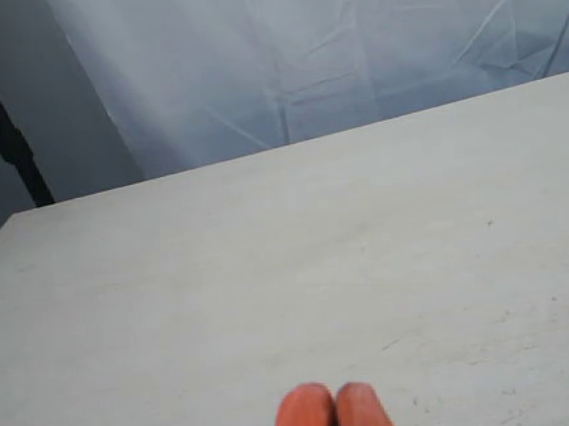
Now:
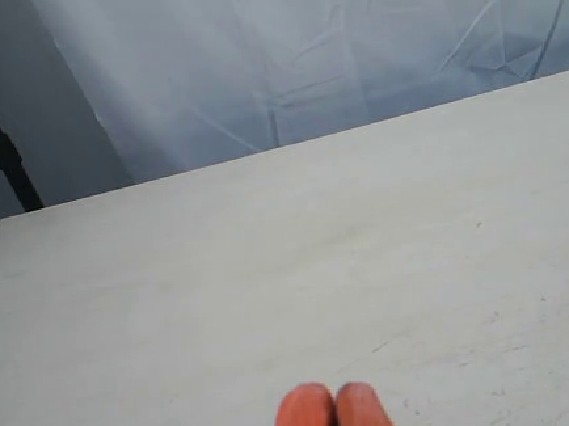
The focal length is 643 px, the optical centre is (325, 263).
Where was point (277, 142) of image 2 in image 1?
[287, 139]
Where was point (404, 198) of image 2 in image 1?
[414, 196]
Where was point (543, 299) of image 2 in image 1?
[554, 298]
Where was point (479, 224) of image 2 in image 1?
[490, 223]
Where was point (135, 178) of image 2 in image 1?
[145, 175]
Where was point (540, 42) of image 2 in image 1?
[553, 40]
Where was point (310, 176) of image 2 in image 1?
[320, 173]
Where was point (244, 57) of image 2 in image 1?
[255, 53]
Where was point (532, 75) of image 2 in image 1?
[545, 73]
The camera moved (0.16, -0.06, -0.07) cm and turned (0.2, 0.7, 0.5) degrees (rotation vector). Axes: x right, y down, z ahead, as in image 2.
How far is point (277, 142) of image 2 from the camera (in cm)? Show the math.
In image 1: (287, 139)
Lens distortion: small
With the camera's turn undone = (287, 139) rotated by (-0.2, -0.7, -0.5) degrees = (278, 142)
Disparity in x = 278 − 277 = 1 px, too small to triangulate
Estimated depth ≈ 74.7 cm
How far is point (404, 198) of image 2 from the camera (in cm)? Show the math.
In image 1: (414, 196)
Lens distortion: small
With the camera's turn undone = (414, 196) rotated by (-0.2, -0.7, -0.5) degrees = (405, 198)
Disparity in x = 405 − 404 = 1 px, too small to triangulate
Estimated depth ≈ 52.2 cm
